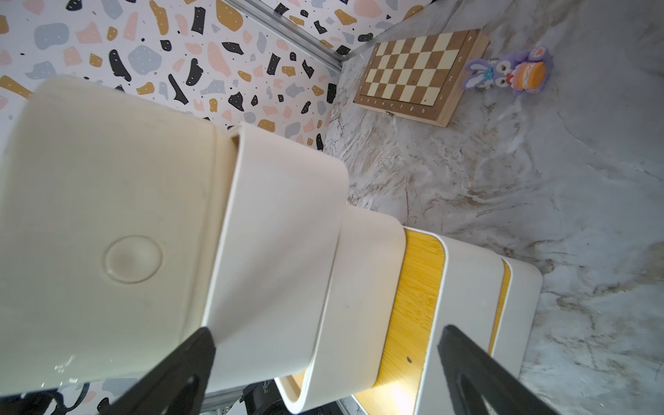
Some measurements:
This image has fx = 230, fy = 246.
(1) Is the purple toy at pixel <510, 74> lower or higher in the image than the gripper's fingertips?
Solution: The purple toy at pixel <510, 74> is higher in the image.
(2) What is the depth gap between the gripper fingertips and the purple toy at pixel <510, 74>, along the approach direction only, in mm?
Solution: 242 millimeters in the pointing direction.
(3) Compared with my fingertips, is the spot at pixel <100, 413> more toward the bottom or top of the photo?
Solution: The spot at pixel <100, 413> is nearer the bottom of the photo than the fingertips.
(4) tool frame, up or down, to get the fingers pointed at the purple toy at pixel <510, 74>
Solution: Shift up.
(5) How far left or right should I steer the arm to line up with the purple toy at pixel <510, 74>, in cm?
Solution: Close to 21.0 centimeters right.
